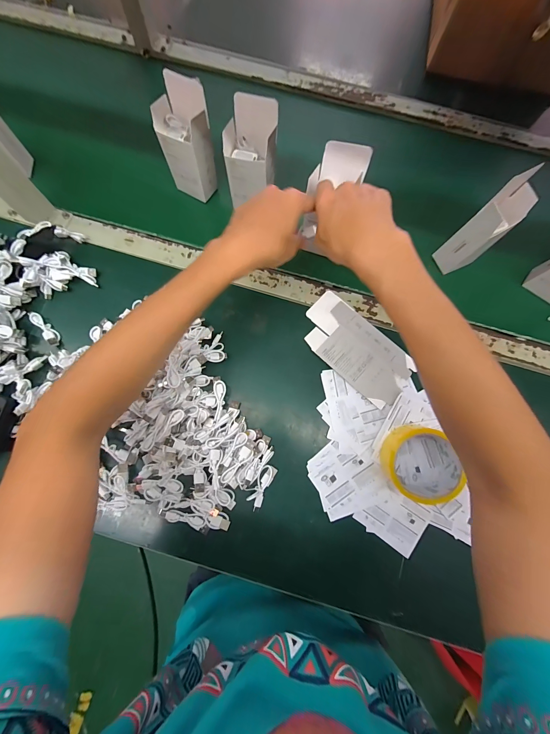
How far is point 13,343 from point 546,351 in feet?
2.641

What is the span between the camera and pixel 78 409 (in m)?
0.250

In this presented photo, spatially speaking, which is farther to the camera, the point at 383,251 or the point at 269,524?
the point at 269,524

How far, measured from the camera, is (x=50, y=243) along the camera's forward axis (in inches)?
17.61

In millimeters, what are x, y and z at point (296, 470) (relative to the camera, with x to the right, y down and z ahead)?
(31, 148, 408)

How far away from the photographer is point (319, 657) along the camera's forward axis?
10.26 inches

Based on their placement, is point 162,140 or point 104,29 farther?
point 104,29

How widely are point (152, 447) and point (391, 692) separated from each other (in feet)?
1.198

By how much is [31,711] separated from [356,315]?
48.7 centimetres

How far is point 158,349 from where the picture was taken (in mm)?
293

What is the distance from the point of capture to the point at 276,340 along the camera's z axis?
45.1 centimetres

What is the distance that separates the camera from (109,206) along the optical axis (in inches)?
25.55

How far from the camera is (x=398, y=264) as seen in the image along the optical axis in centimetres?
28.0

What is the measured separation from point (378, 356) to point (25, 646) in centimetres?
44.6

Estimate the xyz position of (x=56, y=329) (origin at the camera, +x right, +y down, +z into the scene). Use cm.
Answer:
(-33.9, -5.8, 44.2)

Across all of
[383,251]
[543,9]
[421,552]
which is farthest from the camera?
[543,9]

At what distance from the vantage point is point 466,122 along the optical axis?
0.549 meters

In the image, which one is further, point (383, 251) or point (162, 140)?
point (162, 140)

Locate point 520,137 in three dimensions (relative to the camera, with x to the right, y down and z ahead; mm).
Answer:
(470, -439, 546)

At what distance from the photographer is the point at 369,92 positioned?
0.566m

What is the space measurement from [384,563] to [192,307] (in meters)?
0.416

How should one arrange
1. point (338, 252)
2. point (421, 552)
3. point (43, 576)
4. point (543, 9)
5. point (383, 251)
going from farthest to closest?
1. point (543, 9)
2. point (421, 552)
3. point (338, 252)
4. point (383, 251)
5. point (43, 576)

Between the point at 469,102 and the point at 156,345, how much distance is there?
2.552ft
